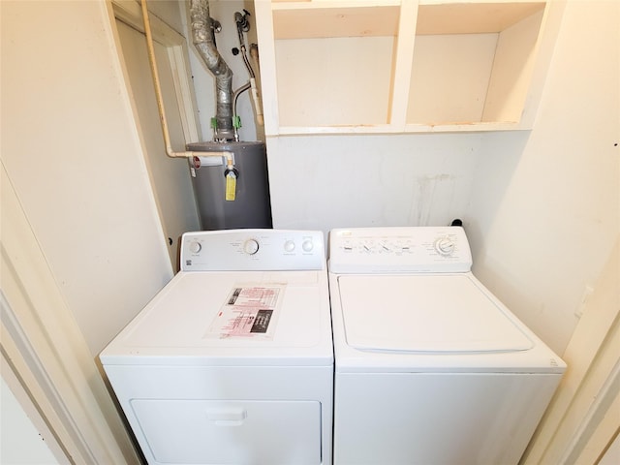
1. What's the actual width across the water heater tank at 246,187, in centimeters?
Looks like 48.0 cm.
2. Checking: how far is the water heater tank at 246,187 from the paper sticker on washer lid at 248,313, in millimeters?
About 786 mm.
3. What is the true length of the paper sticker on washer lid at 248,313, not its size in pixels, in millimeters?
Approximately 341 mm.
